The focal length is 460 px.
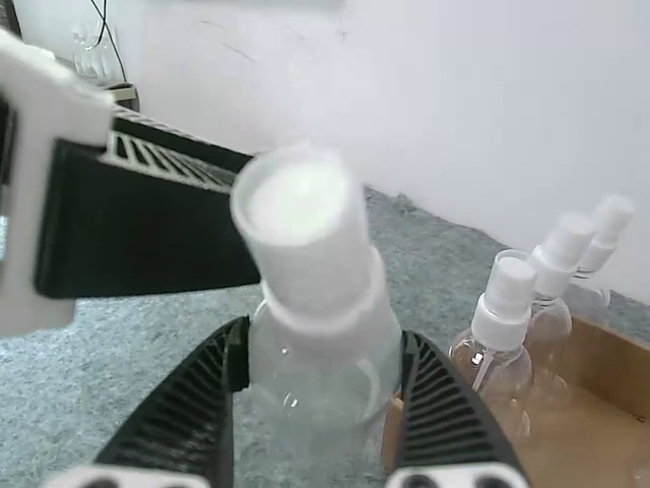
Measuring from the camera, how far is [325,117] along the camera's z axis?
0.712m

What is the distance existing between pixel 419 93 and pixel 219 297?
1.198 feet

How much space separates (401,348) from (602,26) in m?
0.430

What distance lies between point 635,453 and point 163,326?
0.339 m

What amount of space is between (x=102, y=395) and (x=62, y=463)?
1.81 inches

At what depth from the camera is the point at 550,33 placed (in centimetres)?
44.3

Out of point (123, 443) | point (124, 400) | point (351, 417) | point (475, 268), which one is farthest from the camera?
point (475, 268)

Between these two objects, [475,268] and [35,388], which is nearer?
[35,388]

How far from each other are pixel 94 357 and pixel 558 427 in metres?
0.324

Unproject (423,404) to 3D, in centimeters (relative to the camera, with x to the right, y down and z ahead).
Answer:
(1.9, 3.3, 9.6)

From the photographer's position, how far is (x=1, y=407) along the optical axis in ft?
0.928

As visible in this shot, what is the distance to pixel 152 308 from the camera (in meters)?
0.363

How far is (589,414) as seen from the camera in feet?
1.073

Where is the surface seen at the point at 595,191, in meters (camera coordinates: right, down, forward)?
(0.270, -0.055, 0.476)

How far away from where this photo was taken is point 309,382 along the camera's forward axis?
12.3 centimetres

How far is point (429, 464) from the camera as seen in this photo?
80 millimetres

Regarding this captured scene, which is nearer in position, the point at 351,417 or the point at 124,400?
the point at 351,417

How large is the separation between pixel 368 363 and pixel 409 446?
0.121ft

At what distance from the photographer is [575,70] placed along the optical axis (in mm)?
443

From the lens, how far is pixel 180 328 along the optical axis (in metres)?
0.345

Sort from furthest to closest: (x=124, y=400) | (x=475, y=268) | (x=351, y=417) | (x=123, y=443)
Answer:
(x=475, y=268) > (x=124, y=400) > (x=351, y=417) > (x=123, y=443)

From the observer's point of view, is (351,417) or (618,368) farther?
(618,368)

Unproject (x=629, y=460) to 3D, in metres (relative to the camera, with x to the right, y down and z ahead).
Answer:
(0.191, 0.139, 0.296)
